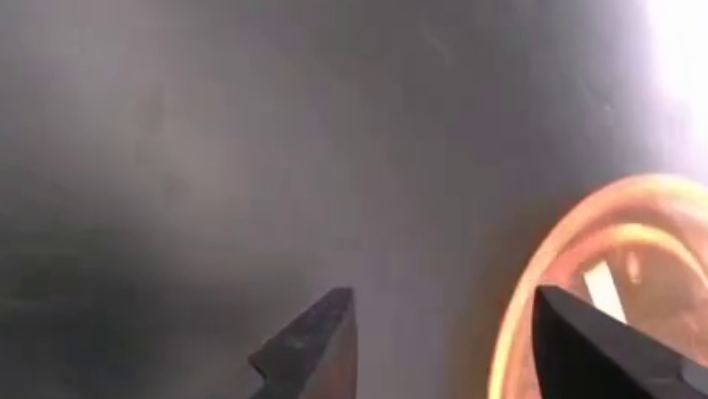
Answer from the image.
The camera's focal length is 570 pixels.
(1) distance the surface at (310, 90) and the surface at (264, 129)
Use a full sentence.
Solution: A string stretched from the surface at (310, 90) to the surface at (264, 129) would measure 0.019 meters.
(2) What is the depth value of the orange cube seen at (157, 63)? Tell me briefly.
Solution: I can't find the orange cube in this picture.
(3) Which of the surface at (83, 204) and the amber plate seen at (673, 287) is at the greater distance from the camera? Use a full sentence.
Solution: In this photo, of the surface at (83, 204) and the amber plate seen at (673, 287), the more distant one is the amber plate seen at (673, 287).
